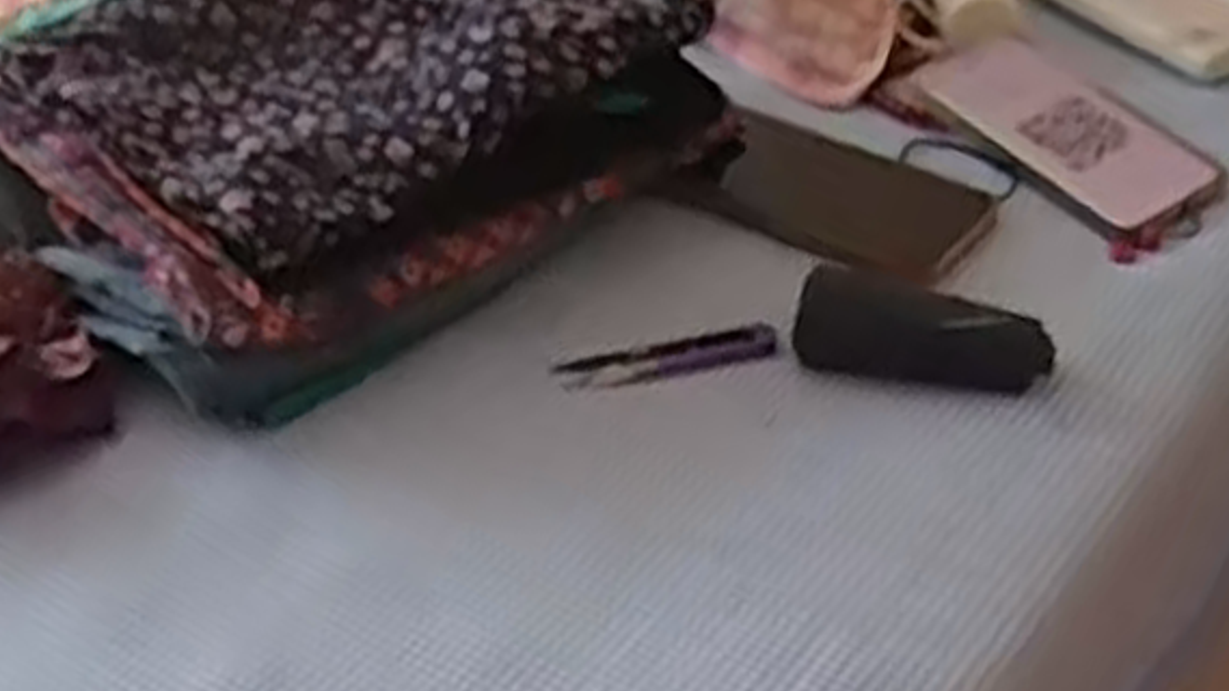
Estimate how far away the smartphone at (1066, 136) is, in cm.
82.8
